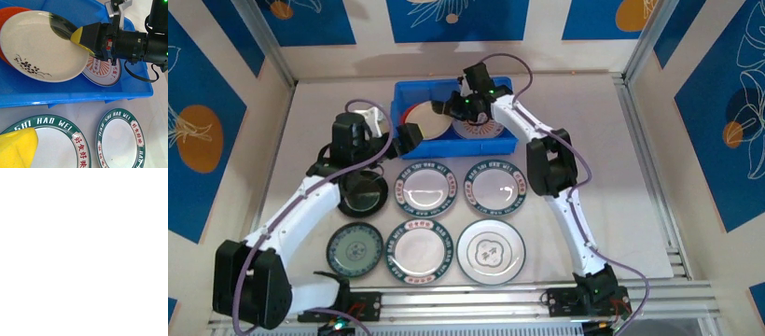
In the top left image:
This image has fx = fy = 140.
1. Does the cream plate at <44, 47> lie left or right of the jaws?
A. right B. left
B.
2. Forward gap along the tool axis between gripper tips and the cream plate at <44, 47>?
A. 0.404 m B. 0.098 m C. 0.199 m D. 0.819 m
C.
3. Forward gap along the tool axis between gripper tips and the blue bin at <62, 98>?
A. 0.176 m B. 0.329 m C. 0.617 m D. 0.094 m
D.
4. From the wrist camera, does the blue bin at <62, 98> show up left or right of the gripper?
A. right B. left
B.
